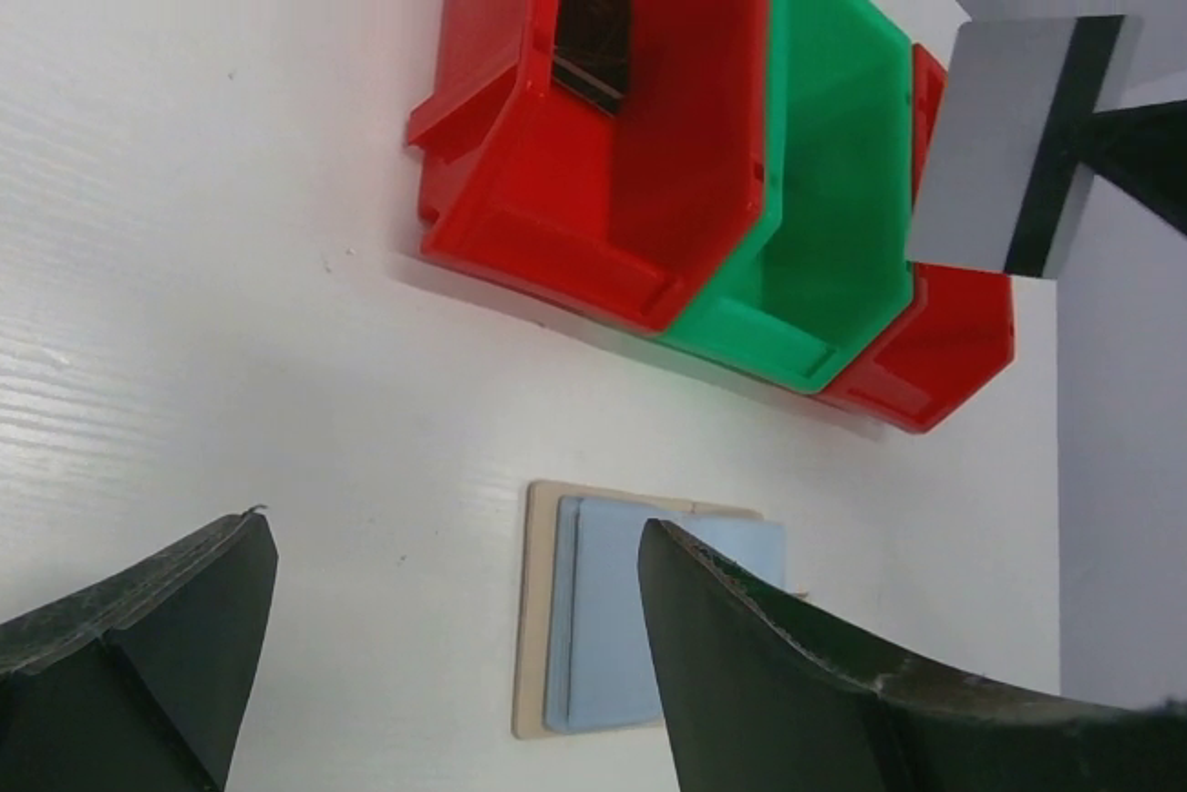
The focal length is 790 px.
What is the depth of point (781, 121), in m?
0.32
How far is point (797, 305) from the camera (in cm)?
41.5
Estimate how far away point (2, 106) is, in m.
0.23
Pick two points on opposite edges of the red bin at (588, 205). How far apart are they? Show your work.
Actual size ≈ 13.1 cm
Opposite edges: (423, 166), (763, 166)
Size in the image = 763 - 423 = 340 px
